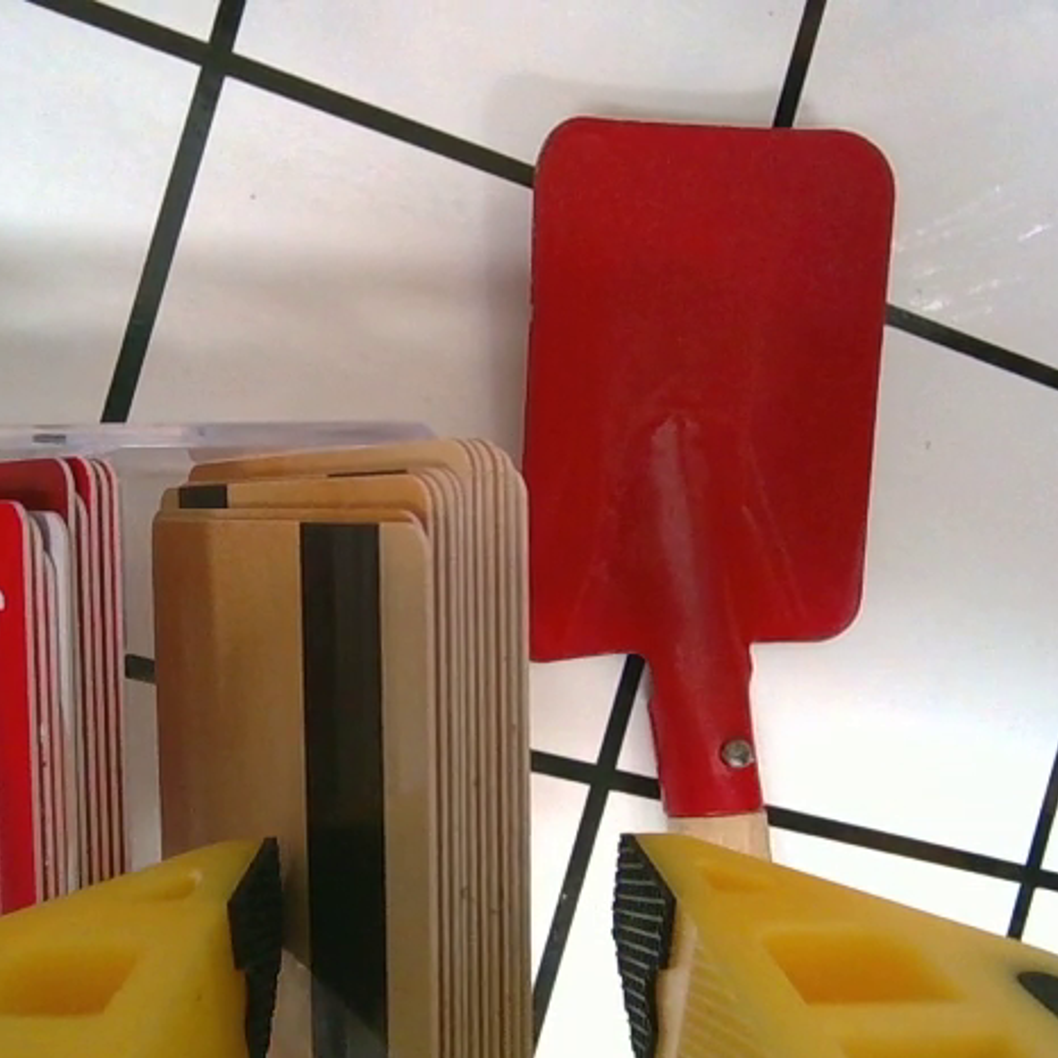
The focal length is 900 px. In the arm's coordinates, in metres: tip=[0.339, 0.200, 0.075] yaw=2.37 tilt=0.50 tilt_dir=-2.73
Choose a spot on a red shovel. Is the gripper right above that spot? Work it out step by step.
Red shovel: at (704, 387)
Where the gripper would land: (450, 885)
Offset right in the picture ≈ 0.057 m
Offset up in the picture ≈ 0.061 m
Picture right, in the arm's axes = (cos(yaw), sin(yaw)) = (cos(2.37), sin(2.37)) = (-0.717, 0.697)
Picture up, in the arm's axes = (-sin(yaw), cos(yaw)) = (-0.697, -0.717)
Move = offset right × picture right + offset up × picture up = 0.057 × (-0.717, 0.697) + 0.061 × (-0.697, -0.717) = (-0.083, -0.004) m
New position = tip + move = (0.339, 0.200) + (-0.083, -0.004) = (0.256, 0.196) m
Distance to move = √((-0.083)² + (-0.004)²) = 0.083 m
Lined up (within 0.02 m)? 0.083 ≥ 0.02, so no
